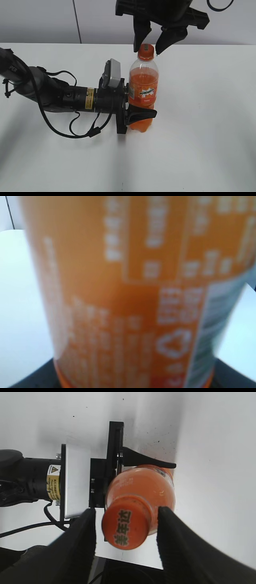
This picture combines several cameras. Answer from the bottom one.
**Question:** How far is the cap at pixel (126, 525) from the end of the gripper fingers?
**Answer:** The fingertips are 0.5 inches from the cap at pixel (126, 525).

